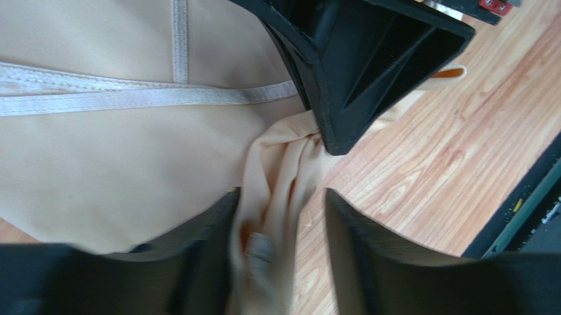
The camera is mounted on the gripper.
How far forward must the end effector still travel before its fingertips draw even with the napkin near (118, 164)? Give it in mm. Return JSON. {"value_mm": 11}
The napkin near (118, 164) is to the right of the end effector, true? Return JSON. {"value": false}
